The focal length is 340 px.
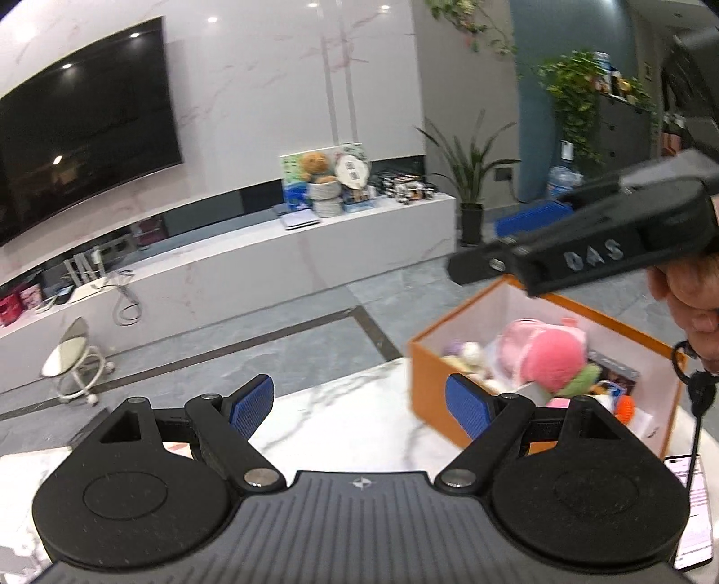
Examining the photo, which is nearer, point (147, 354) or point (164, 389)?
point (164, 389)

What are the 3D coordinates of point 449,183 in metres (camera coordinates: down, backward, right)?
(-0.687, -1.826, 0.511)

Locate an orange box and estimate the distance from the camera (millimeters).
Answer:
[431, 382], 355 millimeters

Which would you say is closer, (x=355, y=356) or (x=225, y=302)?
(x=355, y=356)

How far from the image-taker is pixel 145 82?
92.9 cm

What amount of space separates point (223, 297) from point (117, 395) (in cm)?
63.1

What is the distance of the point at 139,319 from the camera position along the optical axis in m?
1.227

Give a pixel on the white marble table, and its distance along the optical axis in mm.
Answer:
[341, 418], 413 mm

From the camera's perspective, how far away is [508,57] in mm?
1557

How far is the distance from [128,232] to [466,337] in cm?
156.6

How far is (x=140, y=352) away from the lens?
1247mm

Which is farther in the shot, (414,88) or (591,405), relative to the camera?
(414,88)

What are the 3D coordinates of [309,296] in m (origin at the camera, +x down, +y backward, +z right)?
(-0.020, -1.506, -0.236)

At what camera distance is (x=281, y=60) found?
3.941 feet

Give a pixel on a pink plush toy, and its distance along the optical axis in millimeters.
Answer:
(548,351), 345 millimeters

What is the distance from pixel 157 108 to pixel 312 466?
141.1 cm

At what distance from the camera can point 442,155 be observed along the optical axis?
173.7 cm

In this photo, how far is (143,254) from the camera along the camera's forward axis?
53.29 inches

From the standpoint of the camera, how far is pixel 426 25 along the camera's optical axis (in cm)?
133.0

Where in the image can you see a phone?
(692, 507)

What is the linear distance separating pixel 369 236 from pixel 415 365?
1.190 m
